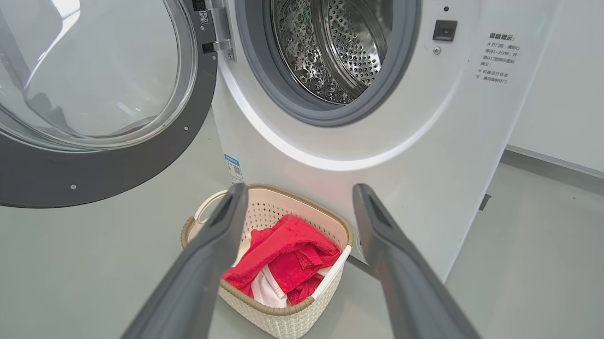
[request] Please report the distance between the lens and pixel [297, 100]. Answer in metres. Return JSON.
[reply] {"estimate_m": 0.484}
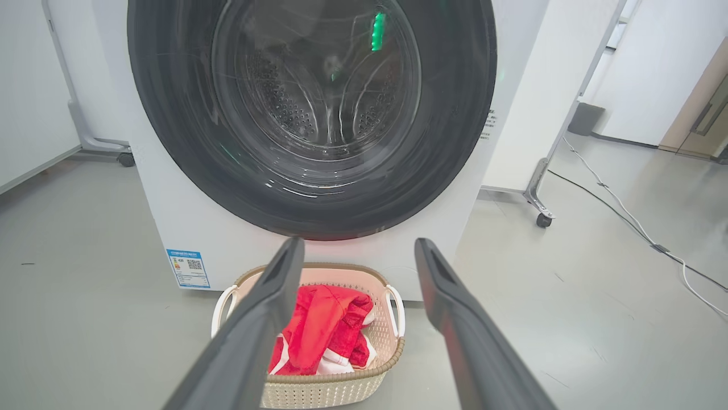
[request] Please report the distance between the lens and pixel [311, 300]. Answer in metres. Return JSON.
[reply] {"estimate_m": 0.479}
